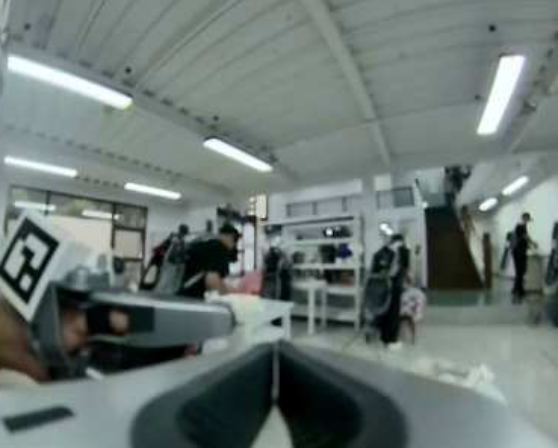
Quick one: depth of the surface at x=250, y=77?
Somewhere near 200.5 cm.
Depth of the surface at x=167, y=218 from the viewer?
The surface at x=167, y=218 sits about 600.1 cm away.
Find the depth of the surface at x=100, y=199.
Maybe 474.5 cm.
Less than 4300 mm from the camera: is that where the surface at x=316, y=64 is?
Yes.
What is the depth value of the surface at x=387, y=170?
The surface at x=387, y=170 sits about 373.9 cm away.
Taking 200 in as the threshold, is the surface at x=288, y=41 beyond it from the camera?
No.
